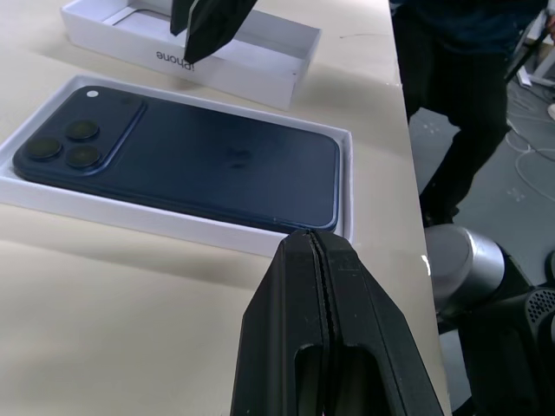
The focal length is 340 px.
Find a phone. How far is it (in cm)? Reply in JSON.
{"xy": [113, 143], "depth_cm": 17.0}
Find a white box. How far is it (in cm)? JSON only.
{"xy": [261, 52], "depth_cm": 30.0}
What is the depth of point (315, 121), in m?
0.256
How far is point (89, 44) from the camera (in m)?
0.258
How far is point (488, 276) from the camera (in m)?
0.318
